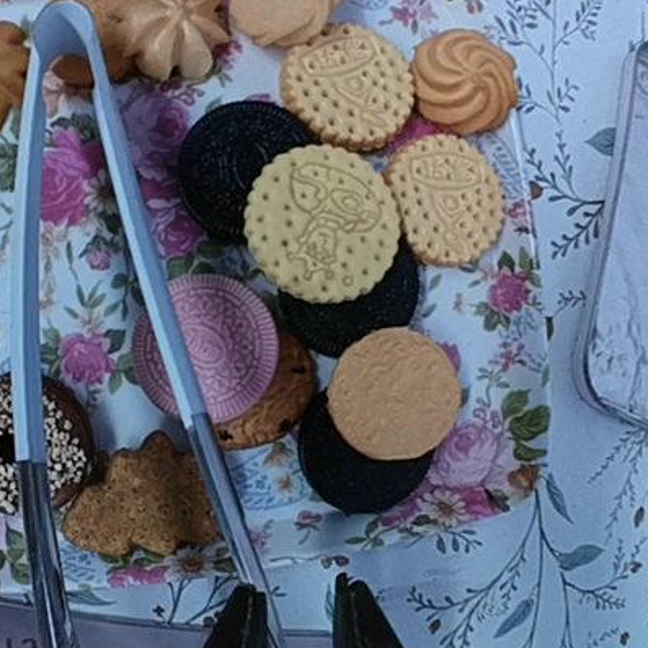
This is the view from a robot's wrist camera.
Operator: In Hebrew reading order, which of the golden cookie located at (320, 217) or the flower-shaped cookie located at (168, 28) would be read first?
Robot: the golden cookie
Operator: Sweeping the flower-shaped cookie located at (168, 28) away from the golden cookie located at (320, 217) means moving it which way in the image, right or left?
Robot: left
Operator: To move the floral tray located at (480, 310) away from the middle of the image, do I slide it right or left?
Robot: right
